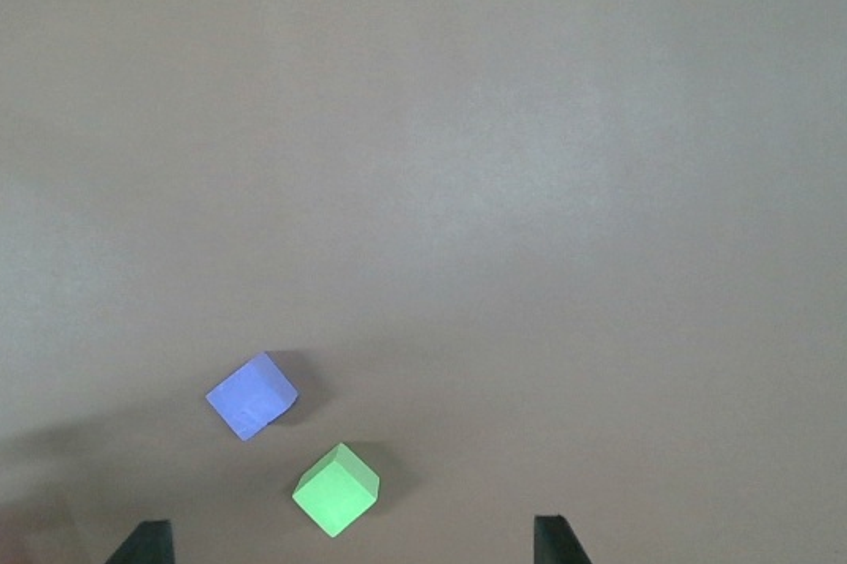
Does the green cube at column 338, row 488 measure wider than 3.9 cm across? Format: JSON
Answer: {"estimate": true}
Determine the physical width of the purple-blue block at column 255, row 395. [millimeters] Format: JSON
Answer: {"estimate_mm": 70}
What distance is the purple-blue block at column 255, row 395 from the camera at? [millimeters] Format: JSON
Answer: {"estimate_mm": 598}
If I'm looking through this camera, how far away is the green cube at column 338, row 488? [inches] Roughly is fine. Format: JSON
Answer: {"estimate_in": 24}
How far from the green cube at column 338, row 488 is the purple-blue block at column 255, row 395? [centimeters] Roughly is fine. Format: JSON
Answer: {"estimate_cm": 12}
